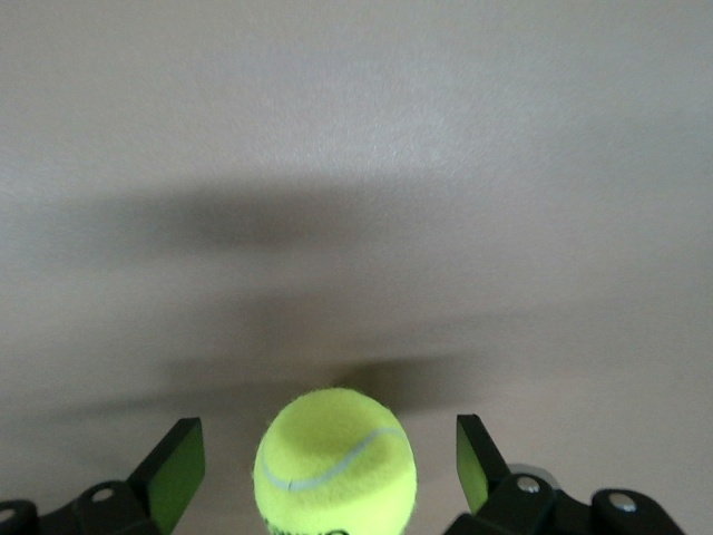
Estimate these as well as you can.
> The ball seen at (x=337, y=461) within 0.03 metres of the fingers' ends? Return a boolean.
true
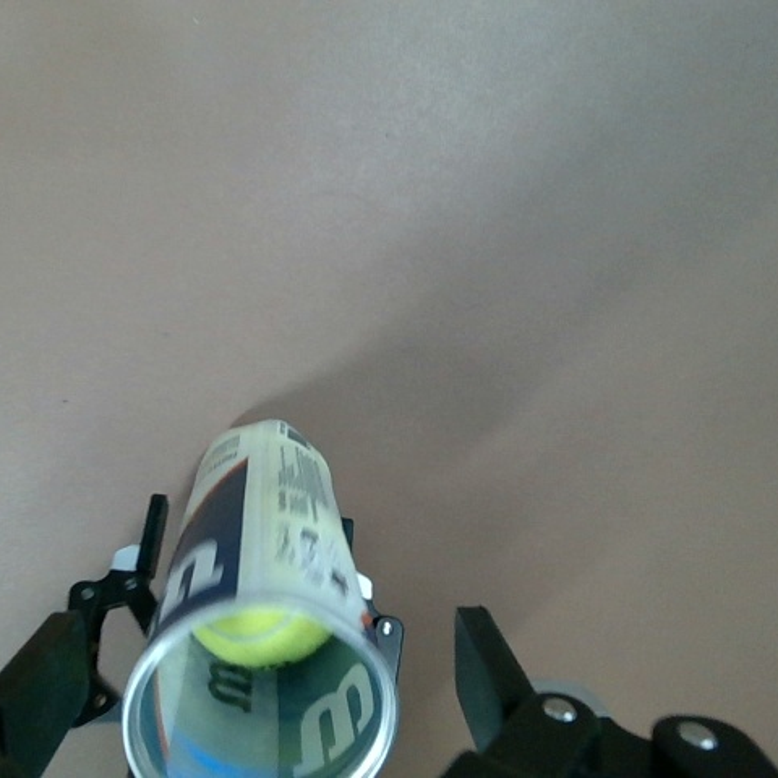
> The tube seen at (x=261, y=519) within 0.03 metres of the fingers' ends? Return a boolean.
false
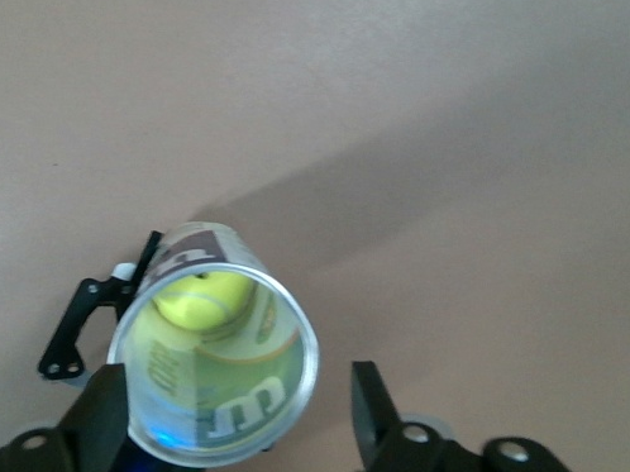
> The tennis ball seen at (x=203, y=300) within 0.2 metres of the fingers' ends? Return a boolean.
true
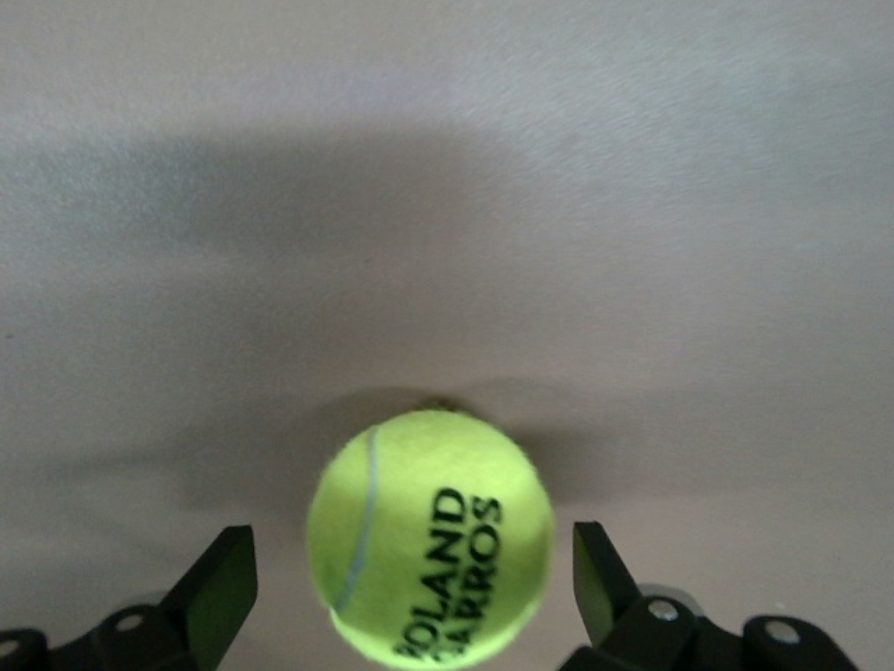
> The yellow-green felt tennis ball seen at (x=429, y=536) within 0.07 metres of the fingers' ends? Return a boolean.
true
